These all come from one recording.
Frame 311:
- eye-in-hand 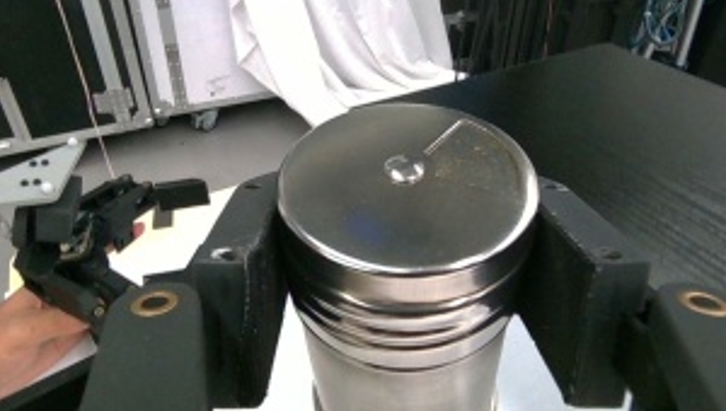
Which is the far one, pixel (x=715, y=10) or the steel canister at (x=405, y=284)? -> pixel (x=715, y=10)
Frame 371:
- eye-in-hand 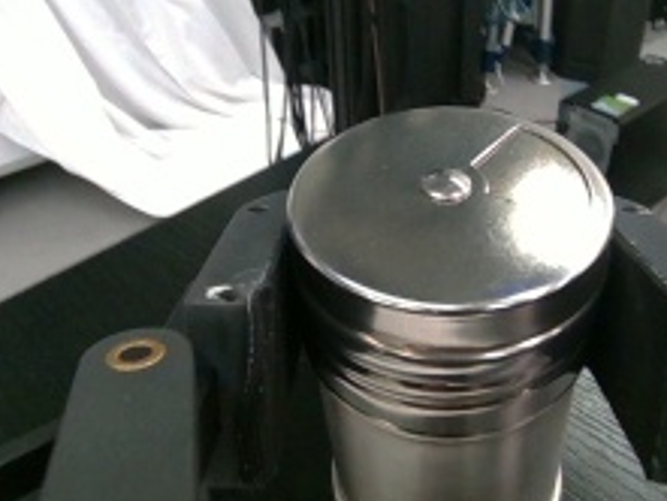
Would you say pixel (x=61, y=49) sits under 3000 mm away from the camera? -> yes
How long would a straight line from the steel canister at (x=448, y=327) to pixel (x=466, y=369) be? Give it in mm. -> 6
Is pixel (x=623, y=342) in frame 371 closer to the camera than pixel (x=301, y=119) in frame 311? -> yes
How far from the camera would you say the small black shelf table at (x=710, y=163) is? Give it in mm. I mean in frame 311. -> 238
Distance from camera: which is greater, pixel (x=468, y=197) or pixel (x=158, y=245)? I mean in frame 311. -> pixel (x=158, y=245)
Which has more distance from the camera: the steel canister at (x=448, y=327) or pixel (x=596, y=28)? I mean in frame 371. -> pixel (x=596, y=28)
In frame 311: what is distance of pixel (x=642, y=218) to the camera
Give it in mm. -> 206
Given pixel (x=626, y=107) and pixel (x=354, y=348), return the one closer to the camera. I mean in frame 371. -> pixel (x=354, y=348)
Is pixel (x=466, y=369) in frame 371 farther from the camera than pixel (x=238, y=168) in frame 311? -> no
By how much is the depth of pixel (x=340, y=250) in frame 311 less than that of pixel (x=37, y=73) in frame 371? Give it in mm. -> 1486
